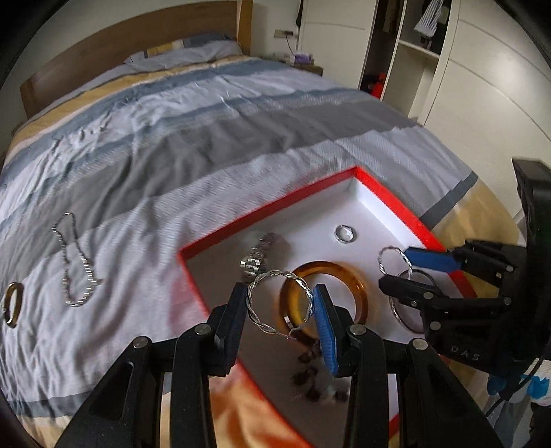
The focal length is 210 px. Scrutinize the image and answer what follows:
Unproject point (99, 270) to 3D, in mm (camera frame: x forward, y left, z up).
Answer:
(162, 191, -37)

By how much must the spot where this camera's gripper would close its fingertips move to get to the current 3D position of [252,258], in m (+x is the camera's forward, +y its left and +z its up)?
(0.051, 0.023, 0.014)

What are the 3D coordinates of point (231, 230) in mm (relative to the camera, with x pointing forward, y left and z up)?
(170, 39, 4)

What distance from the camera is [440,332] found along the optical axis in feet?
0.272

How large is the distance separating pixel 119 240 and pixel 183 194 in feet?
0.306

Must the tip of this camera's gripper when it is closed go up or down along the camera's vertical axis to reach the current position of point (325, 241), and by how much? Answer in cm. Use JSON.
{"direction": "up", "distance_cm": 2.8}

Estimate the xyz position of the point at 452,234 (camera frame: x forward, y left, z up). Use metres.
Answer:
(0.226, -0.242, 0.001)

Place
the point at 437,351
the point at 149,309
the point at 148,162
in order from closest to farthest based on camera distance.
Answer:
the point at 437,351 → the point at 149,309 → the point at 148,162

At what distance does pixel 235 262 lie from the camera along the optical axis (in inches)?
7.20

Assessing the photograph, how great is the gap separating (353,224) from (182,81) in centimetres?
81.7

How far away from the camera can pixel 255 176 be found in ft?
0.808

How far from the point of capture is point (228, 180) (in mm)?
242

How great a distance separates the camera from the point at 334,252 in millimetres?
201

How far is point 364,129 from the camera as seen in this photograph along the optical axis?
356 millimetres

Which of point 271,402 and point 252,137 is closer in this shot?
point 271,402

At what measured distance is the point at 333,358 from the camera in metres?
0.070

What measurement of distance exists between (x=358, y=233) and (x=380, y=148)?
0.668 feet

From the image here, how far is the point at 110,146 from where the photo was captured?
0.994 feet

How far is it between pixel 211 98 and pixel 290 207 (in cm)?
42.6

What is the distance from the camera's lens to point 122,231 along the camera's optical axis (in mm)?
192

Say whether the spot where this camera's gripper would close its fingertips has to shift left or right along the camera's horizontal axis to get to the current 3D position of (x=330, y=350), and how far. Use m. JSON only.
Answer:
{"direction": "right", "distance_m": 0.020}

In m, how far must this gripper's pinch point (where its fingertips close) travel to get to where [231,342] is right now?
0.058

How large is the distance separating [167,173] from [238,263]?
0.172 m

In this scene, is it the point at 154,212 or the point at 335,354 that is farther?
the point at 154,212

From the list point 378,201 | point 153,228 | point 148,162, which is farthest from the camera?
point 148,162

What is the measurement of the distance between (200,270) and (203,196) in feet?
0.310
